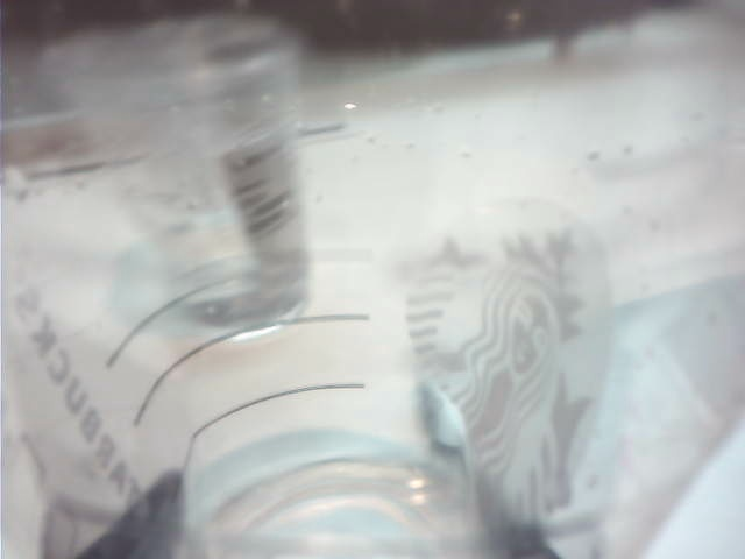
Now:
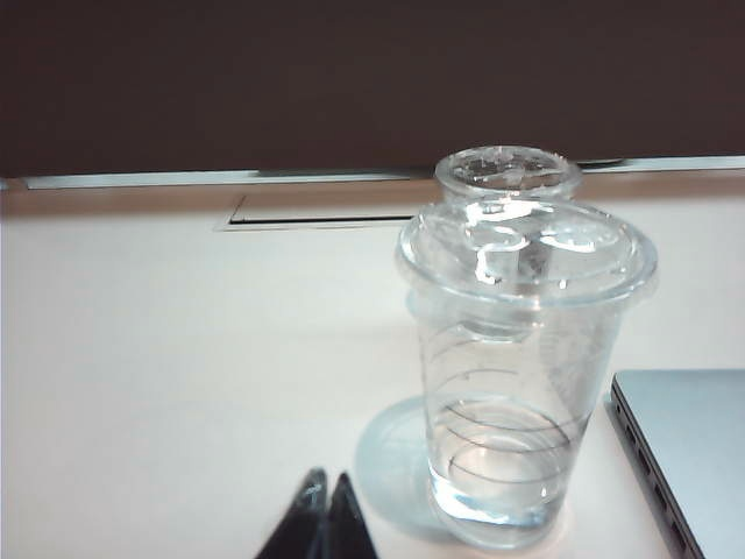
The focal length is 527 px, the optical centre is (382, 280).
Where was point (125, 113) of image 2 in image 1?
out of view
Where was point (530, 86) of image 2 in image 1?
out of view
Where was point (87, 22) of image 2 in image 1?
out of view
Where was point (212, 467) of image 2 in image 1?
out of view
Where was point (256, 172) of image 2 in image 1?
out of view
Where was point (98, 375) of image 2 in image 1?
out of view
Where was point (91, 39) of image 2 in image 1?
out of view
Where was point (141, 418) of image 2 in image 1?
out of view
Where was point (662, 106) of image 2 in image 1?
out of view
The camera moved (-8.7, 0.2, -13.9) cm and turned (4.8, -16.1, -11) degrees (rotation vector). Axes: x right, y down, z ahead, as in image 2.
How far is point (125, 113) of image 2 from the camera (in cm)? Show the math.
Same point in image 1: out of view, so can't triangulate
Estimated depth: about 64.6 cm
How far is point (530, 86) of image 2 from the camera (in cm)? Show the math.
Same point in image 1: out of view, so can't triangulate
Estimated depth: about 64.3 cm
